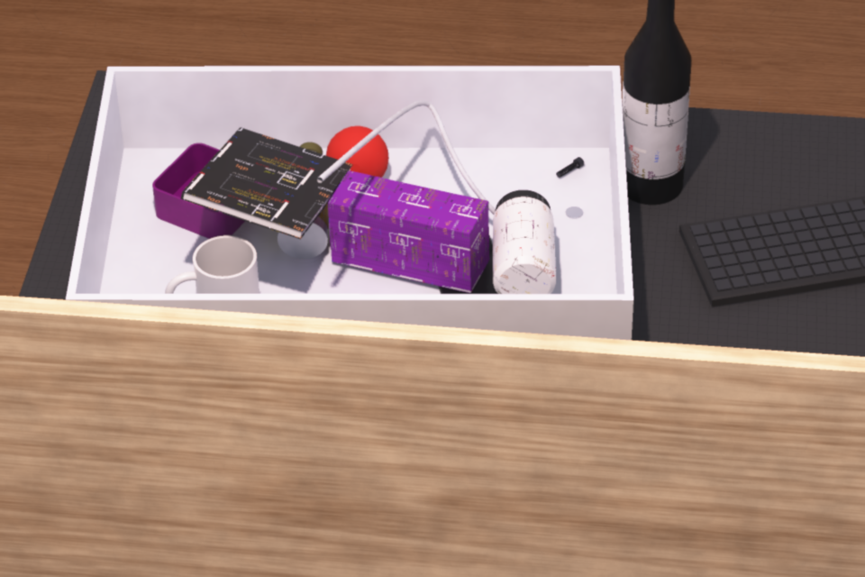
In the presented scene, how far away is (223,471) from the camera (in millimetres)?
2557

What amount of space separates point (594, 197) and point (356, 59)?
1.556 metres

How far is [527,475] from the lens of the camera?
8.227 feet

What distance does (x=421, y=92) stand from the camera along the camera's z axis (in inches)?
118.04

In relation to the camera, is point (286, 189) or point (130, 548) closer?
point (130, 548)

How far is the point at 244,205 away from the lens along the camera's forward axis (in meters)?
2.768

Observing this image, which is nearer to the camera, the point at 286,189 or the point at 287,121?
the point at 286,189

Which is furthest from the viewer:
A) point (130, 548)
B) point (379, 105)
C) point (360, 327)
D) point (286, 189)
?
point (379, 105)

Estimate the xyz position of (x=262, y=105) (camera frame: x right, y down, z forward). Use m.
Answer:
(-0.201, -0.216, 3.016)

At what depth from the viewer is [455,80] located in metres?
2.986

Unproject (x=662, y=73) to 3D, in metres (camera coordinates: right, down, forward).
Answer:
(0.257, -0.240, 2.849)

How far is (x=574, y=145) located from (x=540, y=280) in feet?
1.015

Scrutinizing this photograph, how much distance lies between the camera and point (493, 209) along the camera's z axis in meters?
2.907

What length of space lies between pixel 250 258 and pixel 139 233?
0.201 m

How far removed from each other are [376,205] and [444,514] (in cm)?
42.9

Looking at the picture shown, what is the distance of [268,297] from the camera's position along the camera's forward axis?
2696 mm

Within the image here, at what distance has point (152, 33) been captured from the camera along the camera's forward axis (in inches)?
178.74
